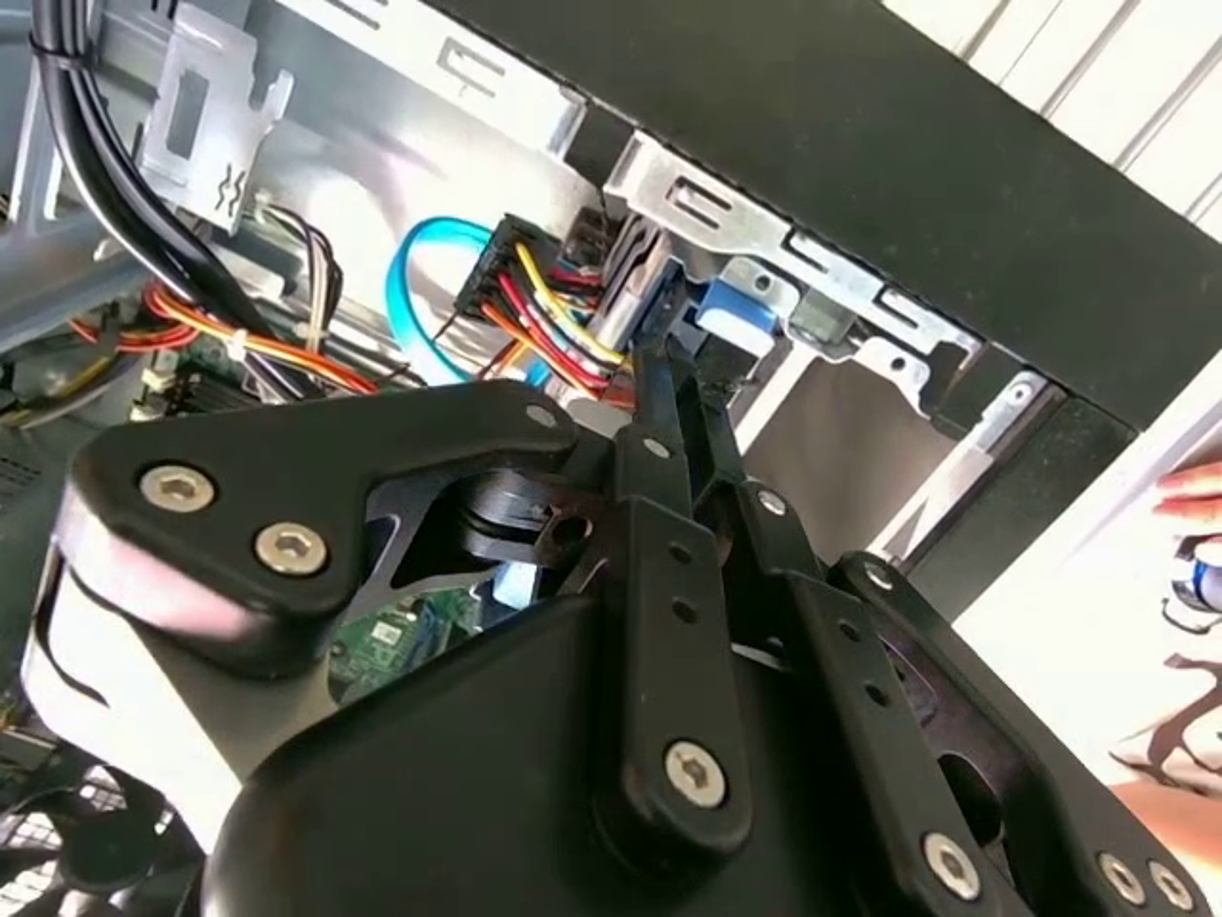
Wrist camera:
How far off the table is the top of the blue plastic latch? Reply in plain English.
Measured up from the table, the highest point of the blue plastic latch is at 0.166 m.
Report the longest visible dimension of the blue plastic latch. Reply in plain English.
The span of the blue plastic latch along its longest direction is 0.016 m.
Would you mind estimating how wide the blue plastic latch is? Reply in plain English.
The span of the blue plastic latch from edge to edge is 0.011 m.
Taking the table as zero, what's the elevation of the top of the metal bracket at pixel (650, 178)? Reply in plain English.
The top of the metal bracket at pixel (650, 178) is 0.172 m above the table.
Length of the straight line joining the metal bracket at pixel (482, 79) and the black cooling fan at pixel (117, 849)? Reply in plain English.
Taking depth into account, the metal bracket at pixel (482, 79) and the black cooling fan at pixel (117, 849) are 0.368 m apart.
